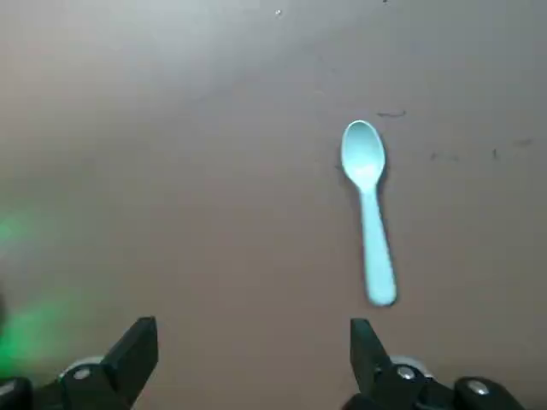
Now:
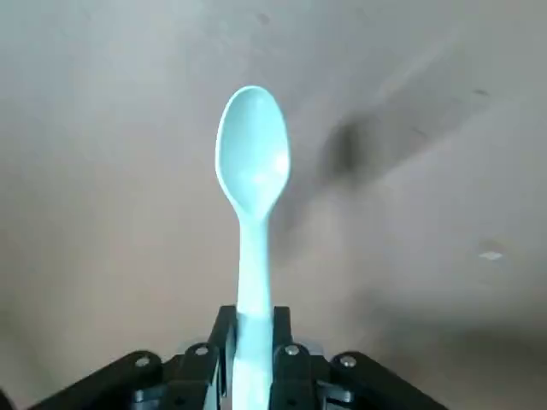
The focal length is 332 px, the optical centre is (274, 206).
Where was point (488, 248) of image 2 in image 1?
out of view
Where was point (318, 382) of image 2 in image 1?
on the gripper
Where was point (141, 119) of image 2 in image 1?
out of view
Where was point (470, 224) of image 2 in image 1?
out of view
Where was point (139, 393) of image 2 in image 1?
on the gripper
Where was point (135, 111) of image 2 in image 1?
out of view
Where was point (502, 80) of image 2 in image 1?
out of view
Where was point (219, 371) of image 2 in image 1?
on the gripper
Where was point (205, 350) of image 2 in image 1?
on the gripper
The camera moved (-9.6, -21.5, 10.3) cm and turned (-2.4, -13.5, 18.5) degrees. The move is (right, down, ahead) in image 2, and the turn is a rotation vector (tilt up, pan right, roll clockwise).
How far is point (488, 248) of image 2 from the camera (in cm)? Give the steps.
Same point in image 1: out of view, so can't triangulate
Depth by eye ≈ 15.5 cm
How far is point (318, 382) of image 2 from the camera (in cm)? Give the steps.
Same point in image 1: it moves with the camera, so can't triangulate
Depth by eye ≈ 9.6 cm
